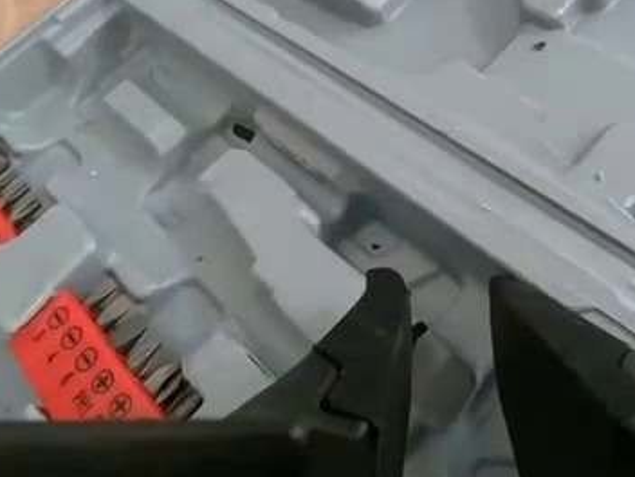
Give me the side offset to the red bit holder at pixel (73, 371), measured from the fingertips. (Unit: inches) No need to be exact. 3 inches to the left
